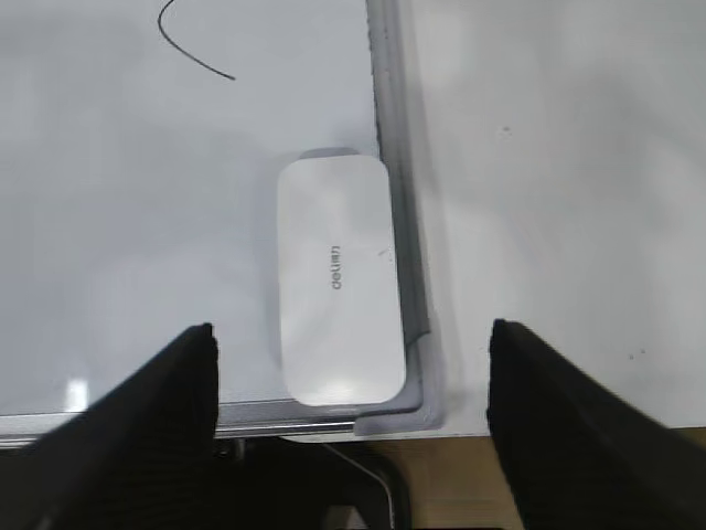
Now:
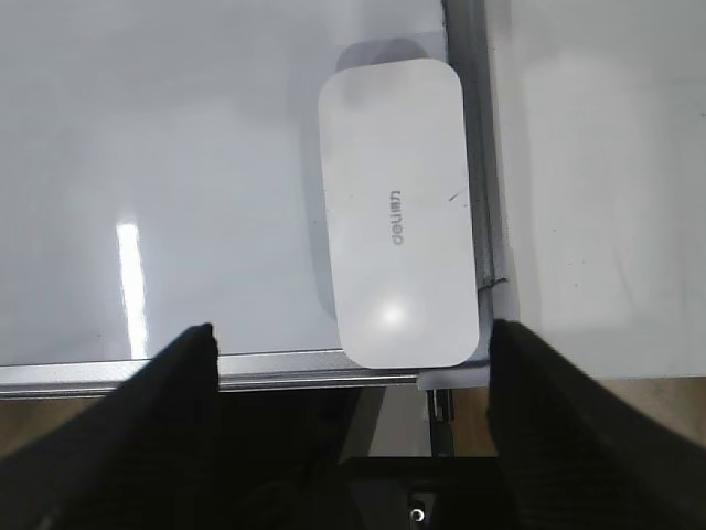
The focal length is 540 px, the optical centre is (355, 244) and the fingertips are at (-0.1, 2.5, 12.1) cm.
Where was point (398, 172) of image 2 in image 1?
[337, 232]
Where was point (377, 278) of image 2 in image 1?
[318, 320]
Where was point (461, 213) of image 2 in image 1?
[388, 266]
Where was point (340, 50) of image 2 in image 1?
[294, 155]
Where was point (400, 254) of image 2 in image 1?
[339, 299]
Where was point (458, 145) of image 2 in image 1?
[385, 213]
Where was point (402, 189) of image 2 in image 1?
[340, 245]
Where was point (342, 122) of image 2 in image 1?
[295, 195]
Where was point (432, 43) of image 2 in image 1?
[368, 150]
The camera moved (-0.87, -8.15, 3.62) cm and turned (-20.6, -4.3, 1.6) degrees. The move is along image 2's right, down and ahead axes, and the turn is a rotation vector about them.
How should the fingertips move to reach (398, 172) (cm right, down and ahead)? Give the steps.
In image 1: (337, 232)
Lens distortion: small
Without the rotation = (337, 232) rotated by (20.6, 4.3, -1.6) degrees = (375, 27)
Shift in y = 27 - 172 = -145 px
Pixels from centre = 27 - 244 = -217 px
Depth = (focal length · move down - pixels from centre · move ahead) / shift = (540 · (-8.15) - (-217) · 3.62) / (-145) = (-4401 - (-785.54)) / (-145) = -3615.46 / (-145) = 24.9 cm
Right of the camera = (x - centre x) · depth / focal length = (398 - 355) · 24.9 / 540 = 2.0 cm
Down from the camera = (y - centre y) · depth / focal length = (172 - 244) · 24.9 / 540 = -3.3 cm
From the fingertips = (right, down, depth) - fingertips = (2.0, -3.3, 24.9) - (-0.1, 2.5, 12.1) = (2.1, -5.8, 12.8) cm
Between the fingers? no
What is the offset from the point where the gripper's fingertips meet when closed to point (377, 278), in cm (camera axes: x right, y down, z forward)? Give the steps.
In image 1: (318, 320)
Lens distortion: small
Without the rotation = (318, 320) rotated by (20.6, 4.3, -1.6) degrees = (358, 124)
Shift in y = 124 - 278 = -154 px
Pixels from centre = 124 - 244 = -120 px
Depth = (focal length · move down - pixels from centre · move ahead) / shift = (540 · (-8.15) - (-120) · 3.62) / (-154) = (-4401 - (-434.4)) / (-154) = -3966.6 / (-154) = 25.8 cm
Right of the camera = (x - centre x) · depth / focal length = (377 - 355) · 25.8 / 540 = 1.1 cm
Down from the camera = (y - centre y) · depth / focal length = (278 - 244) · 25.8 / 540 = 1.6 cm
From the fingertips = (right, down, depth) - fingertips = (1.1, 1.6, 25.8) - (-0.1, 2.5, 12.1) = (1.2, -0.9, 13.7) cm
Between the fingers? no
